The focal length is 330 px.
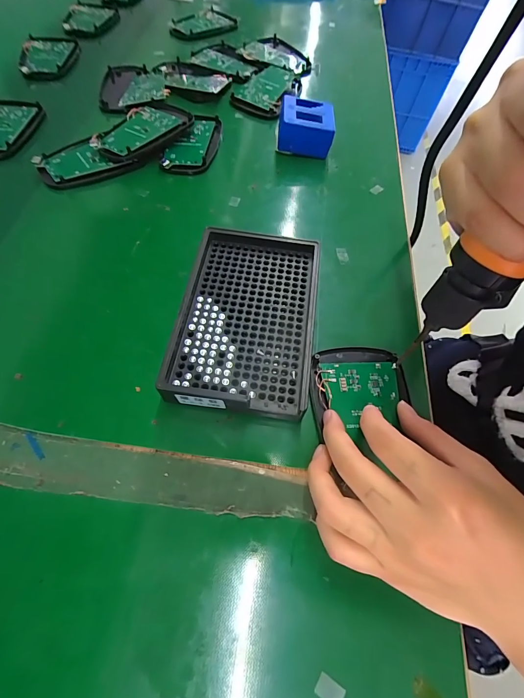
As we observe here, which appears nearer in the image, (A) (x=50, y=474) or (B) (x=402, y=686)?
(B) (x=402, y=686)

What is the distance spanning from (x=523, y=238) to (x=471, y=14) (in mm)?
1737

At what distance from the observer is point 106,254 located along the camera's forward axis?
0.275m

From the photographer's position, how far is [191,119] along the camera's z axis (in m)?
0.335

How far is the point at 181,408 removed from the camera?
0.697ft

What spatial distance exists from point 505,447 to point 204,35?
60.7cm

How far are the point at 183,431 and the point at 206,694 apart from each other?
0.121 m

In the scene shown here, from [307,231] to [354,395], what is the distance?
156mm

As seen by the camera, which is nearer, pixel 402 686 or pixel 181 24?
pixel 402 686

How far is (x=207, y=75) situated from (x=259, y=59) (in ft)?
0.251

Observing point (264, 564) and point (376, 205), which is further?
point (376, 205)

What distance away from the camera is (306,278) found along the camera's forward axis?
25.0 cm

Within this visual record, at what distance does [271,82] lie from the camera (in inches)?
15.44

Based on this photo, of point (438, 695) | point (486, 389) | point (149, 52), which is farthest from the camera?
point (149, 52)

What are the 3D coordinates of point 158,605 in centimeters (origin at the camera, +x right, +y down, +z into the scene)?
(-5.1, 12.6, 16.4)

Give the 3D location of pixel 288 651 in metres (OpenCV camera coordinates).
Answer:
(0.013, 0.143, 0.157)

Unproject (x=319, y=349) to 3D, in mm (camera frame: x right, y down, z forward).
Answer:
(41, 1, 234)

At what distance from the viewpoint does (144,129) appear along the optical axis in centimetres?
32.8

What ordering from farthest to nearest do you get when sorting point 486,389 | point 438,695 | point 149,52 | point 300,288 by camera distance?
point 149,52
point 486,389
point 300,288
point 438,695

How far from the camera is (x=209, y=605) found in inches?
6.47

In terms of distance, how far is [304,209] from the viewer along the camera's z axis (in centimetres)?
30.7

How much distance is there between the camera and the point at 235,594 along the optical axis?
16.7 centimetres

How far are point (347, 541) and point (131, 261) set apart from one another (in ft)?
0.813
